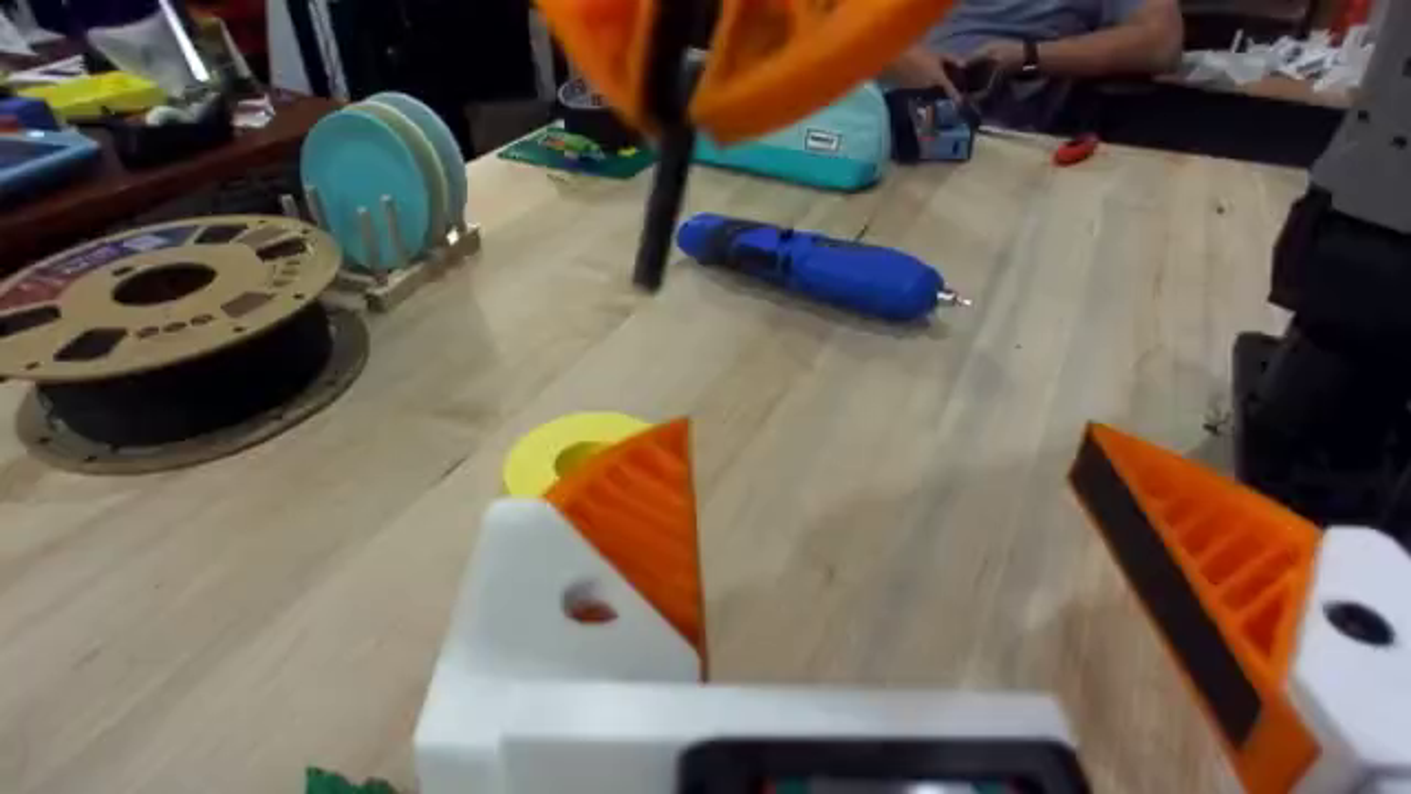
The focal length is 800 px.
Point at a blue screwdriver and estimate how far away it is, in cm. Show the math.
Location: (869, 279)
Edge pixels: (817, 298), (829, 238)
Span in pixels = sqrt((829 - 817)^2 + (298 - 238)^2) = 61 px
Actual span: about 4.4 cm
Depth = focal length * actual span / span in pixels = 800 * 4.4 / 61 = 57.7 cm
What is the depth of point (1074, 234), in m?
0.677
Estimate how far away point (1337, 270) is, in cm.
35.4
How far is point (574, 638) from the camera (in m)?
0.128
